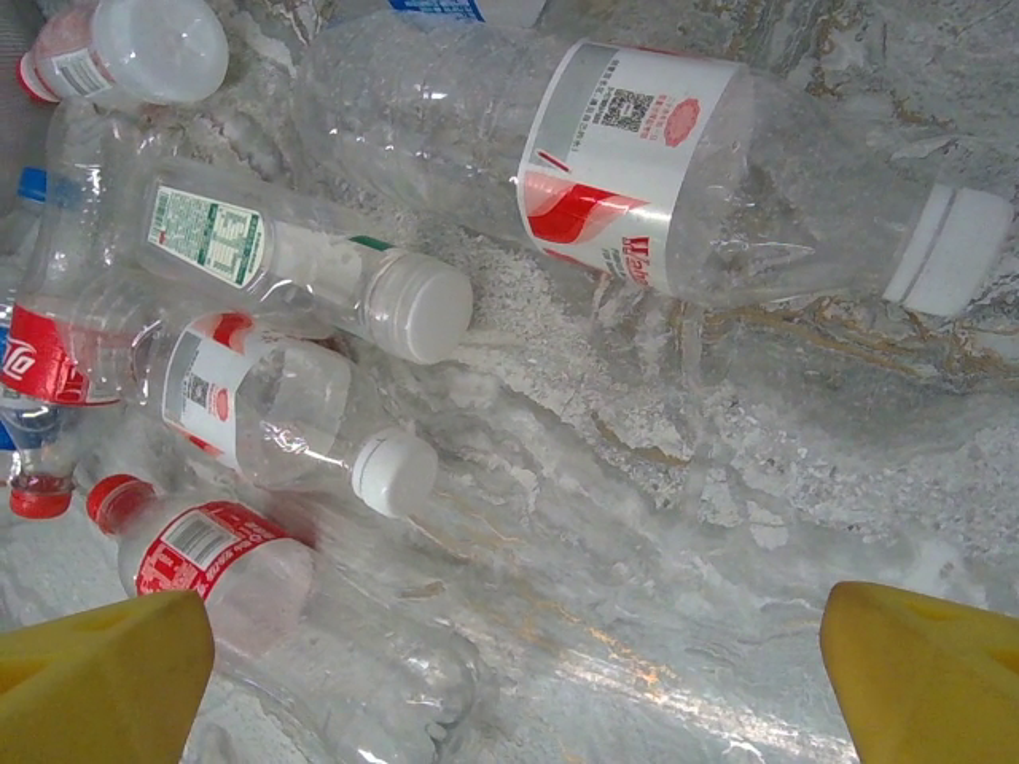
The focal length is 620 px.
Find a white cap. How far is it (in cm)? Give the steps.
Position in the image: (957, 215)
Opposite edges: (924, 310), (979, 191)
Apparent size = √((979 - 924)² + (310 - 191)²) = 131 px
Actual size ≈ 3.0 cm
Distance from the camera = focal length · actual size / apparent size = 620 · 3.0 / 131 = 14.2 cm
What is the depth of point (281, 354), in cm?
25.2
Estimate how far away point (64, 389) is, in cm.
34.1
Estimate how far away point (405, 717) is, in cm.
27.8
